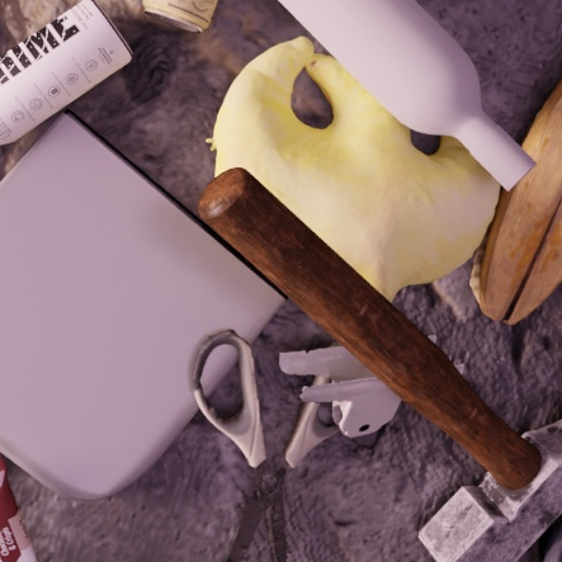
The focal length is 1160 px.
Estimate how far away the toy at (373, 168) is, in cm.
64.6
